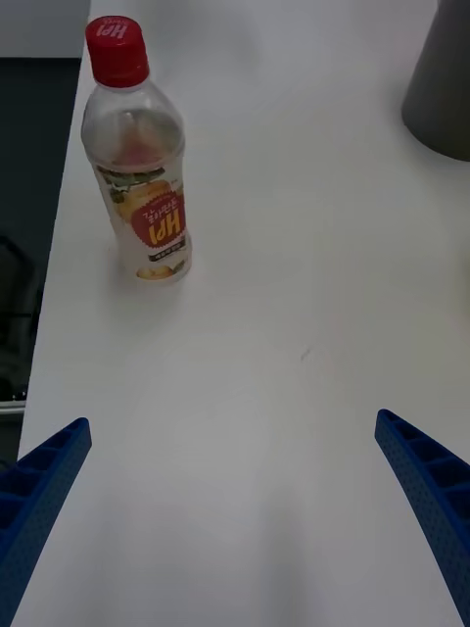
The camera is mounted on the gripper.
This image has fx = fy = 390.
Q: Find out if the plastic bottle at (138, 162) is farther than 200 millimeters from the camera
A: yes
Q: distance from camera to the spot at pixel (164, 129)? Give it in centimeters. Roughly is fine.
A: 24 centimeters
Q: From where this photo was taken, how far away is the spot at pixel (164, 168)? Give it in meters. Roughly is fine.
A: 0.25 meters
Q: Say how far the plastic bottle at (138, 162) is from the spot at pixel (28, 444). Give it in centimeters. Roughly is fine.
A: 22 centimeters
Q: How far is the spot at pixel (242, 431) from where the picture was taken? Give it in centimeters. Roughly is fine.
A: 31 centimeters
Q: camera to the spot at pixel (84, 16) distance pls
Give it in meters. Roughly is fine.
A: 1.56 meters
